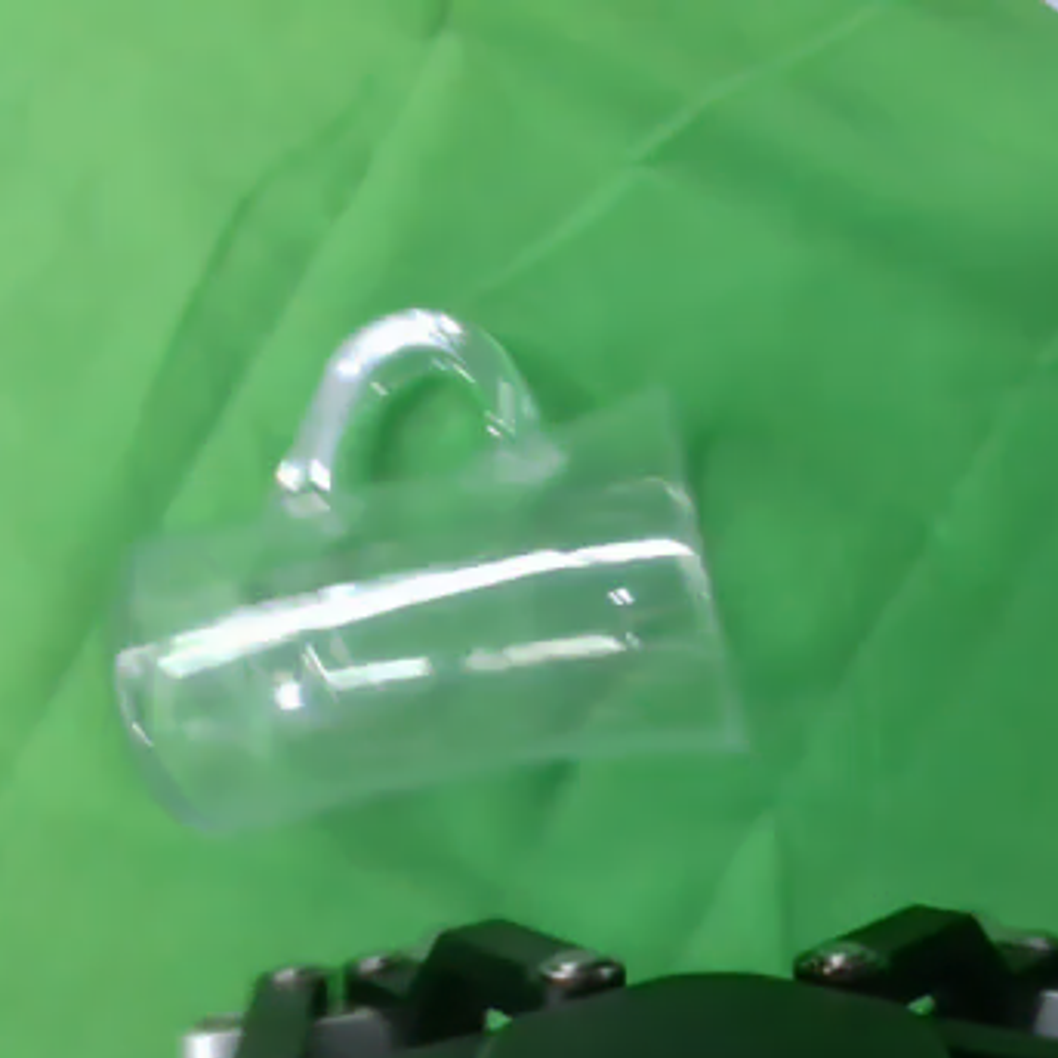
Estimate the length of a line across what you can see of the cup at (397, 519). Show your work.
True size ≈ 11.7 cm
Edges: (367, 331), (439, 779)
Apparent size = √((439 − 367)² + (779 − 331)²) = 454 px
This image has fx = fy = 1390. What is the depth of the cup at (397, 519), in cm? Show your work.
Distance from the camera = focal length × true size / apparent size = 1390 × 11.7 / 454 = 35.8 cm
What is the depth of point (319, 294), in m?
0.351
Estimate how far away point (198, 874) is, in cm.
36.4
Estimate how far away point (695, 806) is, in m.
0.379
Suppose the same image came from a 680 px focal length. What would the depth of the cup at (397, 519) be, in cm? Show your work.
Distance from the camera = focal length × true size / apparent size = 680 × 11.7 / 454 = 17.5 cm
